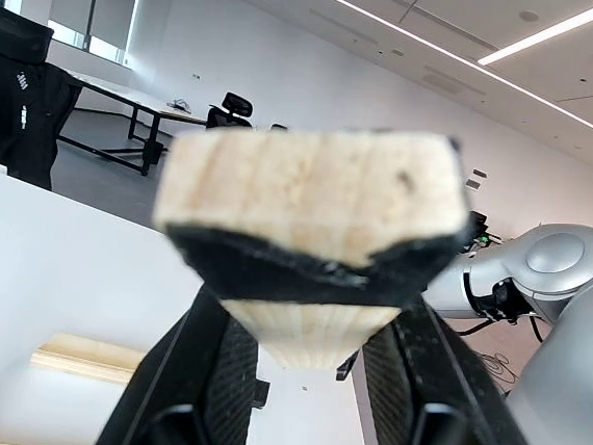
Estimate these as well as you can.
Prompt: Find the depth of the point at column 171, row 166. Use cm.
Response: 4.6 cm

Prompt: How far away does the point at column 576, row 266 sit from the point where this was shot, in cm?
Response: 26.6 cm

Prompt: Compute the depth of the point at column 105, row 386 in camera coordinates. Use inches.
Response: 12.4 in

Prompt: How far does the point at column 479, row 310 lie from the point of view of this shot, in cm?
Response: 32.1 cm

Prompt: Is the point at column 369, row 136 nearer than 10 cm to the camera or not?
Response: Yep

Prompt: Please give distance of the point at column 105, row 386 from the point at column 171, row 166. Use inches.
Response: 14.5 in

